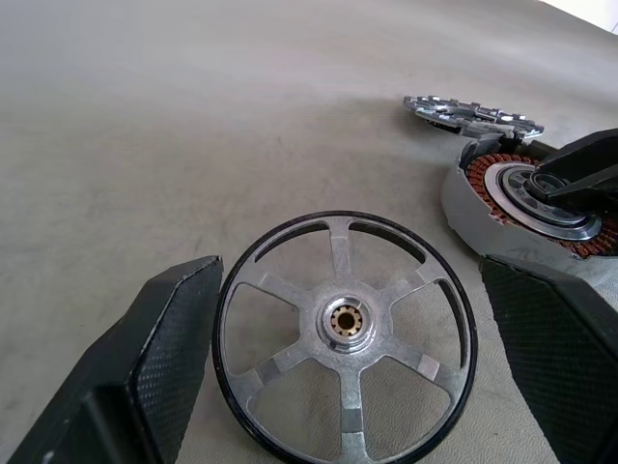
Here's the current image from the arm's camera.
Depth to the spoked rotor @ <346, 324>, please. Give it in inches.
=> around 4.6 in
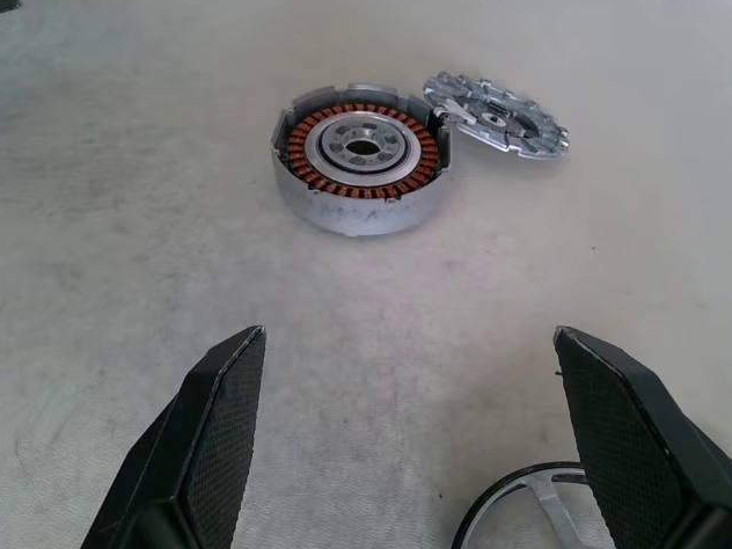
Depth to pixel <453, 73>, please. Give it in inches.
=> around 12.7 in
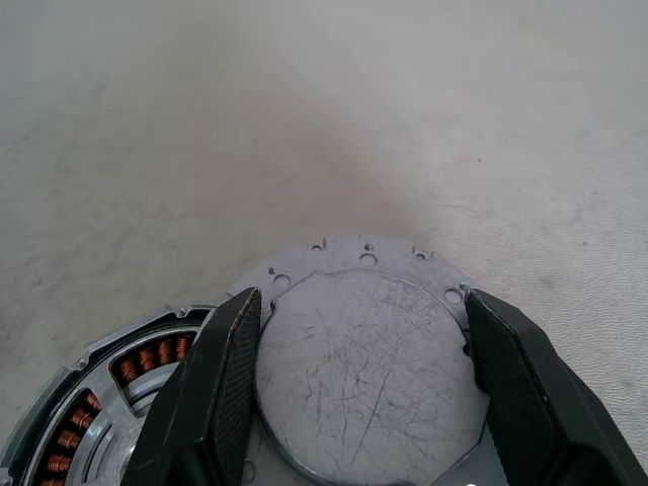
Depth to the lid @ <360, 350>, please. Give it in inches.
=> around 3.7 in
